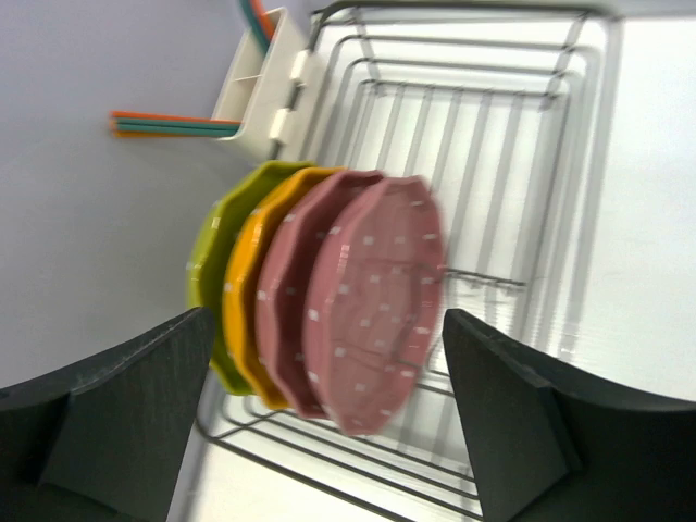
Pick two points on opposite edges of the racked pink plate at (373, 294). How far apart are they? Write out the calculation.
Physical size ≈ 17.6 cm
Opposite edges: (353, 433), (390, 178)
Size in pixels = √((390 − 353)² + (433 − 178)²) = 258 px
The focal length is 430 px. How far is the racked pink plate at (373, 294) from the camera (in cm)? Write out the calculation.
Depth = focal length × physical size ÷ size in pixels = 430 × 17.6 ÷ 258 = 29.3 cm
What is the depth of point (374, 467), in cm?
39.2
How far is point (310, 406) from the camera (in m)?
0.292
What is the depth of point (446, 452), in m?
0.376
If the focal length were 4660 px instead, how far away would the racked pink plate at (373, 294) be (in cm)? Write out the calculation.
Depth = focal length × physical size ÷ size in pixels = 4660 × 17.6 ÷ 258 = 317.9 cm
